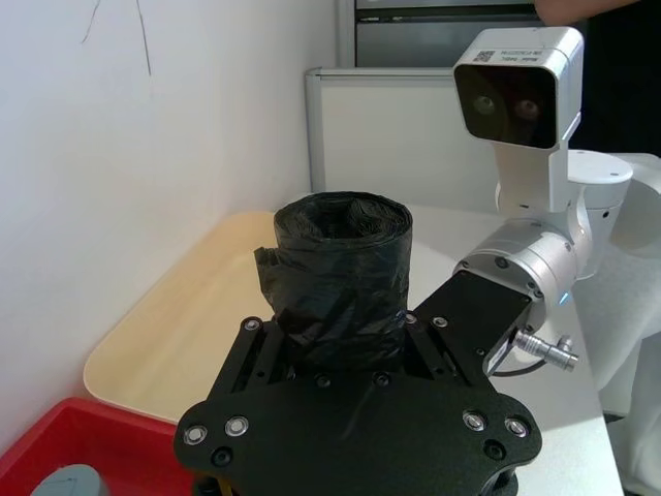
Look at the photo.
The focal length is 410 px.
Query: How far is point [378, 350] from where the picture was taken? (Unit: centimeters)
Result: 14 cm
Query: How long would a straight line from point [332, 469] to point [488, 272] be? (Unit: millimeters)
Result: 153 mm
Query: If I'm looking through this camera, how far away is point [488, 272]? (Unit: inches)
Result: 9 in
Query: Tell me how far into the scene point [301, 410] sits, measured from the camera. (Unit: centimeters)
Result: 12 cm
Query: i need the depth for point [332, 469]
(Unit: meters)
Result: 0.11 m
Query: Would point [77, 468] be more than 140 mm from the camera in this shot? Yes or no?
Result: yes
